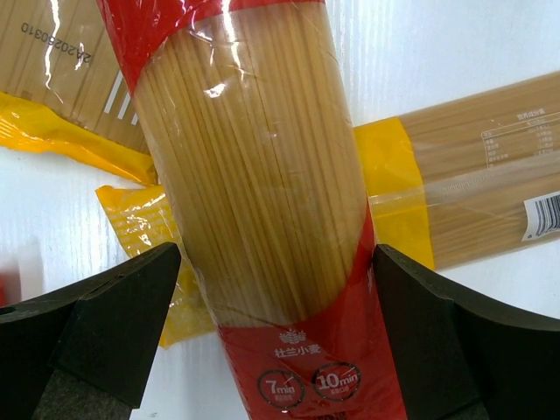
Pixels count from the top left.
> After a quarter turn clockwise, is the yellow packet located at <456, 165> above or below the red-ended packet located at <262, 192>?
Below
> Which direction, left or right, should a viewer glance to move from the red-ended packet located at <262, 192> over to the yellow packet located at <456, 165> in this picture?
Right
